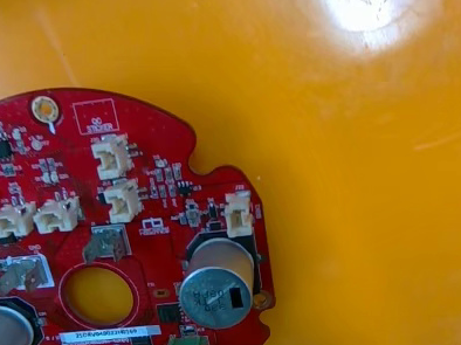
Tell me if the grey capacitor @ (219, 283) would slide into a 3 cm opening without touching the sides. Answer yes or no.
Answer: yes
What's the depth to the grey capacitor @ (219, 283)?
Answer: approximately 0.10 m
